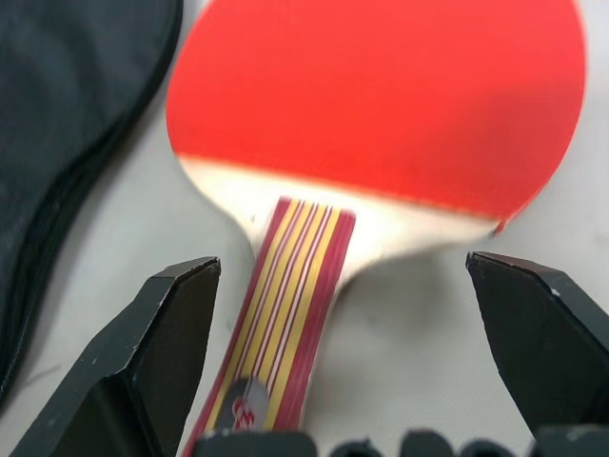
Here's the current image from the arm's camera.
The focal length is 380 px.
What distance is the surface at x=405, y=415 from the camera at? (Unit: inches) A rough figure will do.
It's roughly 4 inches from the lens.
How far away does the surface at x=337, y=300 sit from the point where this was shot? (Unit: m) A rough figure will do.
0.12 metres.
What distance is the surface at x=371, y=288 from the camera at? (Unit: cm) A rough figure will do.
That's 12 centimetres.
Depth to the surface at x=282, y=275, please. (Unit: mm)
The depth is 115 millimetres.
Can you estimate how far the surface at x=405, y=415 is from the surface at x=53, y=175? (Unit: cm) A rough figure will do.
Roughly 15 centimetres in a straight line.
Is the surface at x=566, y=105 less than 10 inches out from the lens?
Yes.
